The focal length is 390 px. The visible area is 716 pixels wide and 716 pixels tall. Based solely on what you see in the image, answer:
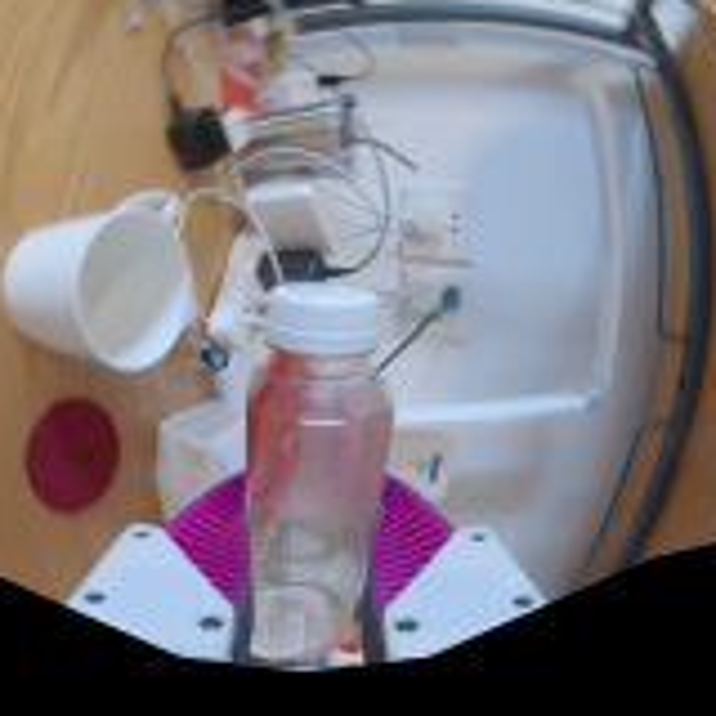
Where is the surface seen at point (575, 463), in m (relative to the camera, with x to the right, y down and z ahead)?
(0.285, 0.142, 0.437)

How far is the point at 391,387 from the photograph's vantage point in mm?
470

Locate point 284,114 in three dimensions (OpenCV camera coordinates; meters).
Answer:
(-0.061, -0.218, 0.298)

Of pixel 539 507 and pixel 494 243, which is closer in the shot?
pixel 494 243

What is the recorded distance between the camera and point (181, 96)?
9.72 inches

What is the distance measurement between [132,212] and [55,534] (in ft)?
0.72

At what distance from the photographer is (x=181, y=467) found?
28.6 cm

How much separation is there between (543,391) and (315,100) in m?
0.43

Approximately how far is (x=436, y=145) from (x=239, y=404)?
0.36 meters

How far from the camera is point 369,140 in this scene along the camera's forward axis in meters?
0.31

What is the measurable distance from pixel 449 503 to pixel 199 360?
35.9 cm

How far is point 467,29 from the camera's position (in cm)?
35.4

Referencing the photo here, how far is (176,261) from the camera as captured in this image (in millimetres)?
182

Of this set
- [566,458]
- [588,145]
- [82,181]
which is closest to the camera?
[82,181]

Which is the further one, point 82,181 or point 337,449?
point 82,181

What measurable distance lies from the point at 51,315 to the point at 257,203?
240 millimetres

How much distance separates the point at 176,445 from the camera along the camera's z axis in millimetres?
282

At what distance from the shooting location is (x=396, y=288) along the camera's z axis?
443 millimetres

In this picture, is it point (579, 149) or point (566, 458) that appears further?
point (566, 458)

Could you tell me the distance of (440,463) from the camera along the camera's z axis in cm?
42.7

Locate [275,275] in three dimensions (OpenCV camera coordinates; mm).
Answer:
(-79, -80, 367)

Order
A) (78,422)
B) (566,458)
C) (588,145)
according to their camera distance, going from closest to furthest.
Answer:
1. (78,422)
2. (588,145)
3. (566,458)

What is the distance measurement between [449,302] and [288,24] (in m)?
0.41
